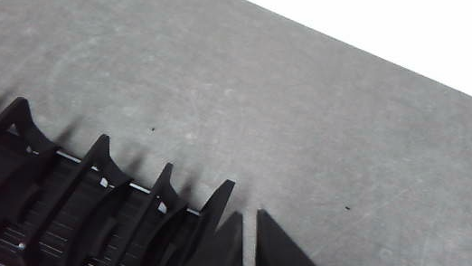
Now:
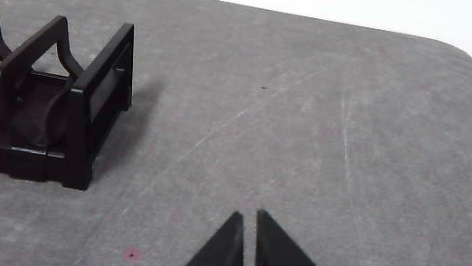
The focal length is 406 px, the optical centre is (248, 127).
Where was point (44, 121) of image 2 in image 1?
out of view
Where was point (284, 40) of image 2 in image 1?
[386, 121]
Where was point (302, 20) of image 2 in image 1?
[414, 82]
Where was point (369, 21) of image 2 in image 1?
out of view
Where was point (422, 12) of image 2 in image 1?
out of view
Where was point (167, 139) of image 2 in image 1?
out of view
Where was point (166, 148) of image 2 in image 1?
out of view
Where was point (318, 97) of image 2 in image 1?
[402, 233]
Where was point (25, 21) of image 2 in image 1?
[133, 67]
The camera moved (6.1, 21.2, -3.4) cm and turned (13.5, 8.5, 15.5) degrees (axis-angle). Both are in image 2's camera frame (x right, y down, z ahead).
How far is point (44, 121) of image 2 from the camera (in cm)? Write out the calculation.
In image 1: out of view, so can't triangulate
Depth by eye: about 29.4 cm
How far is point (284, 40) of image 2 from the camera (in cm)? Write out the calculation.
In image 1: (386, 121)
Lens distortion: small
Corrected for the turn = (386, 121) rotated by (-13.5, -8.5, -15.5) degrees = (330, 187)
Parallax in y = 187 - 40 = 147 px
Pixels from centre = 187 - 127 = 60 px
Depth = (focal length * move down - pixels from centre * move ahead) / parallax = (406 * 21.2 - 60 * (-3.4)) / 147 = (8607.2 - (-204)) / 147 = 8811.2 / 147 = 59.9 cm
